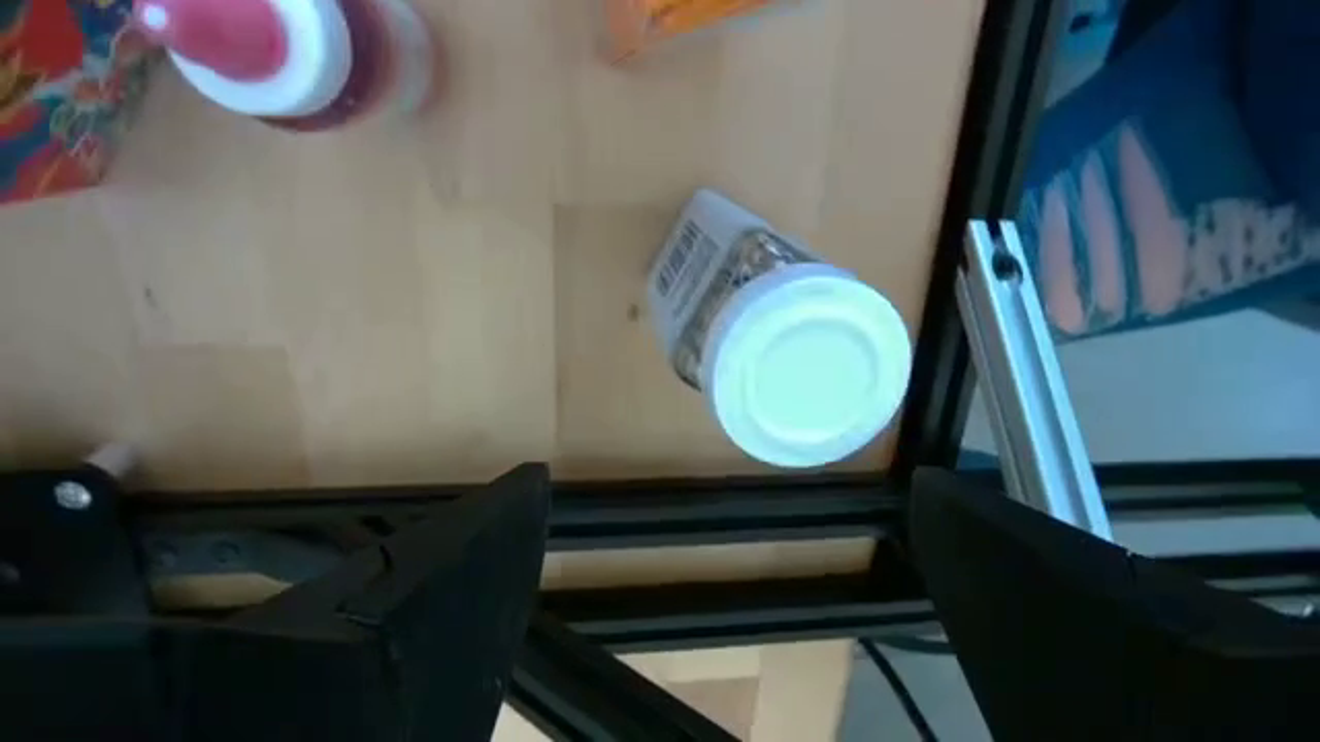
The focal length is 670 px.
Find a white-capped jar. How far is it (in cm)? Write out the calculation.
Location: (780, 332)
Opposite edges: (720, 424), (821, 261)
Apparent size = √((821 − 720)² + (424 − 261)²) = 192 px
Physical size ≈ 4.1 cm
Depth = focal length × physical size / apparent size = 670 × 4.1 / 192 = 14.3 cm
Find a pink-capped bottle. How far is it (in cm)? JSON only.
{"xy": [314, 64], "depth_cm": 11.8}
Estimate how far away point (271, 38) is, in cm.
11.1
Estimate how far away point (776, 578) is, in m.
0.294
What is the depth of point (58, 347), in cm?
22.1
